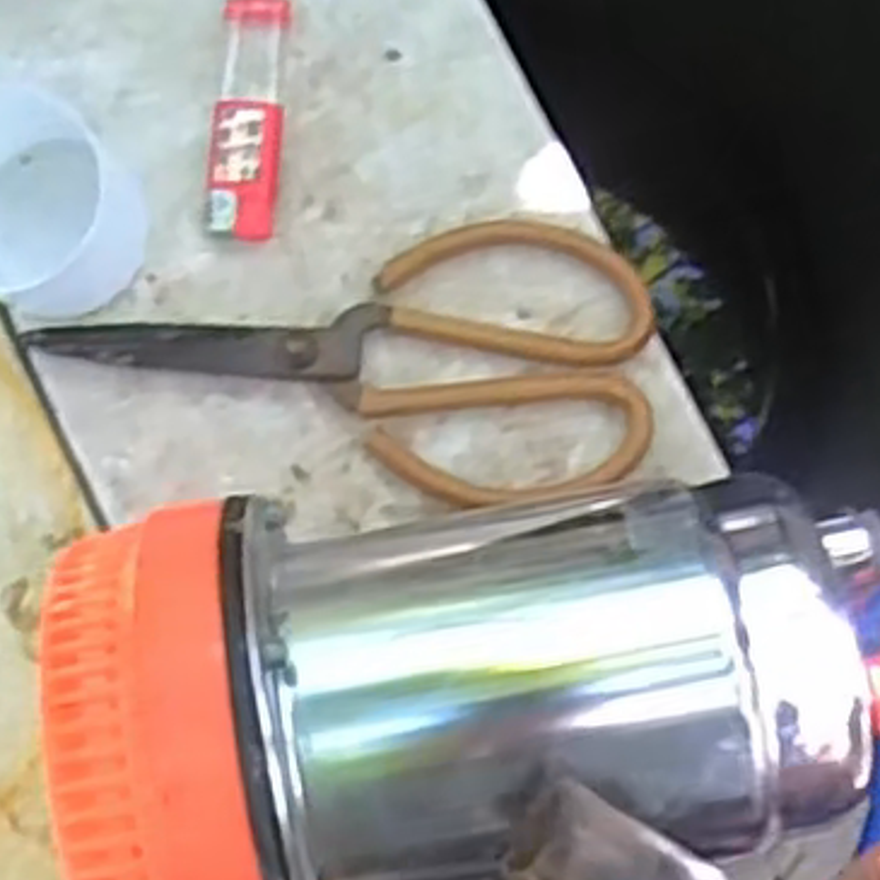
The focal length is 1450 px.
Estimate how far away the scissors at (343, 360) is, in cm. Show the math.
Opposite edges: (60, 356), (602, 242)
Physical span parallel to the image plane ~ 18.4 cm
Span in pixels = sqrt((602 - 60)**2 + (356 - 242)**2) = 554 px
Depth = focal length * physical span / span in pixels = 1450 * 18.4 / 554 = 48.2 cm
